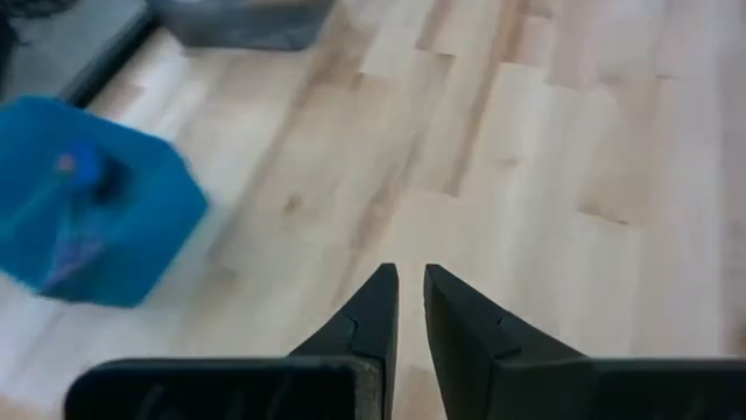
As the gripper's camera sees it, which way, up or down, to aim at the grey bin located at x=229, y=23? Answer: Up.
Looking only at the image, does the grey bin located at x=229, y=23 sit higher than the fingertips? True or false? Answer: True.
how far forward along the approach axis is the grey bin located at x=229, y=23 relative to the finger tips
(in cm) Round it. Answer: Approximately 35 centimetres.
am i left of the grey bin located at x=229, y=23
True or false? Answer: False.
